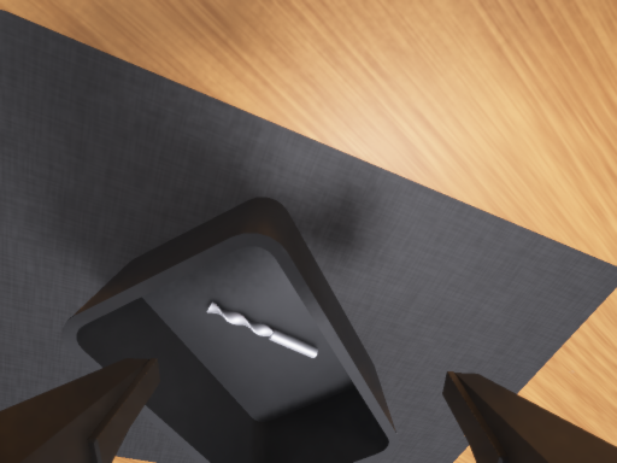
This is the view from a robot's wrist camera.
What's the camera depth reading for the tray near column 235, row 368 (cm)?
Around 17.2 centimeters
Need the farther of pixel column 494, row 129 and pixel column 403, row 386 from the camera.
Pixel column 403, row 386
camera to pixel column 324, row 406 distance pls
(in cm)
Around 18.3 centimeters
